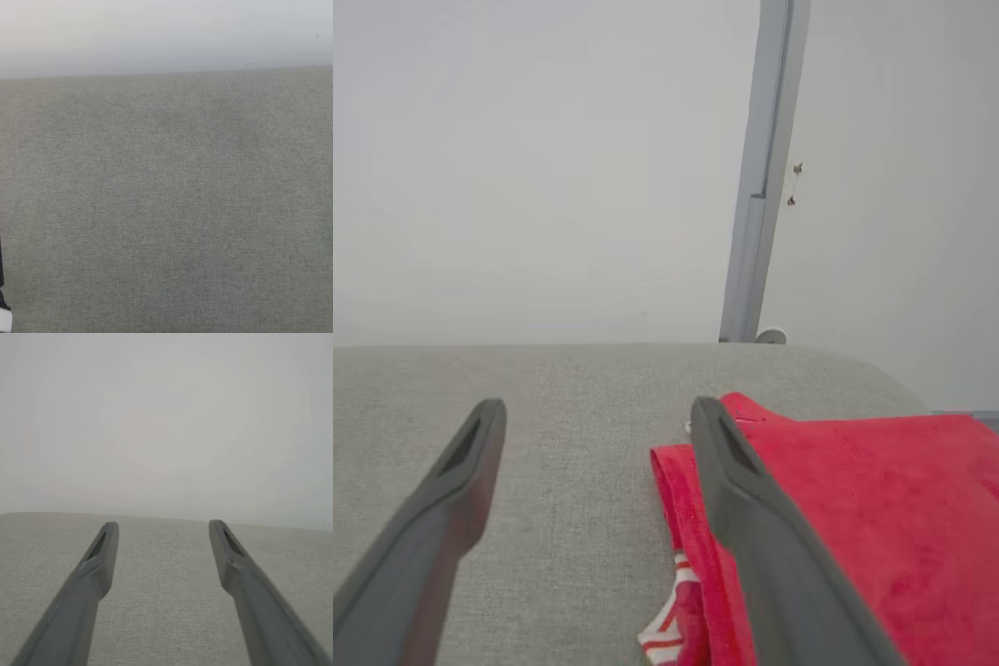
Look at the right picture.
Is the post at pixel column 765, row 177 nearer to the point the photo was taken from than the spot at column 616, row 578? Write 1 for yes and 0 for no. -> 0
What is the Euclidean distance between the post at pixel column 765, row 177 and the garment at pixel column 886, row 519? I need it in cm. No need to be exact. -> 47 cm
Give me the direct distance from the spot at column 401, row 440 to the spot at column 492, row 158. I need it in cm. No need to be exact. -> 33 cm
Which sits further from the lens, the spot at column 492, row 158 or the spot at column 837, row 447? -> the spot at column 492, row 158
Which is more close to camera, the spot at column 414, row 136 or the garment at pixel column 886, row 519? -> the garment at pixel column 886, row 519
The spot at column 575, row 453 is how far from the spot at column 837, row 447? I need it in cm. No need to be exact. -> 15 cm
